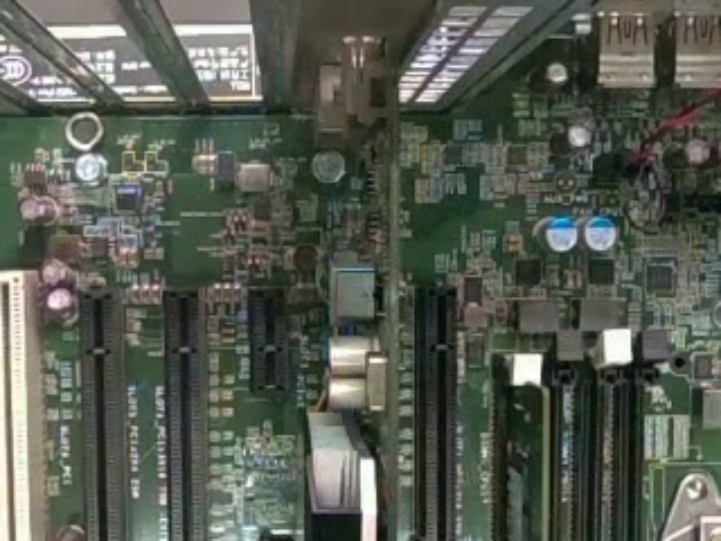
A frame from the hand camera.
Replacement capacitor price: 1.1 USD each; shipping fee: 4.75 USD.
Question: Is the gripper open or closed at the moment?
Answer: Can't tell; no gripper is clearly visible.

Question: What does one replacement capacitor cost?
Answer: One replacement capacitor costs 1.1 USD.

Question: How far does the surface at 562,46 lie from the point of view of this shot, in cm? Digits only.
Answer: 21.7

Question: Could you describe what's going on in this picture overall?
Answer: This is a close view of a green circuit board inside what looks like a computer case, covered in small electronic parts. Long dark slots run up the lower half, and metal bars with openings cross the top. A narrow upright part, seen edge-on, stands out from the board near the middle.

Question: How much distance lies between the surface at 140,206 and the surface at 562,46, point to point, in cm? Digits only.
Answer: 10.9

Question: Next, the distance between the green motherboard at 174,231 and the surface at 571,86. Give it in cm. Digits only.
Answer: 10.4

Question: Estimate the distance from the camera to the green motherboard at 174,231. Give it in cm. Digits only.
Answer: 21.7

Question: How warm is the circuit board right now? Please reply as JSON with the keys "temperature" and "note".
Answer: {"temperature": null, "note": "A photo can't show how warm the board is."}

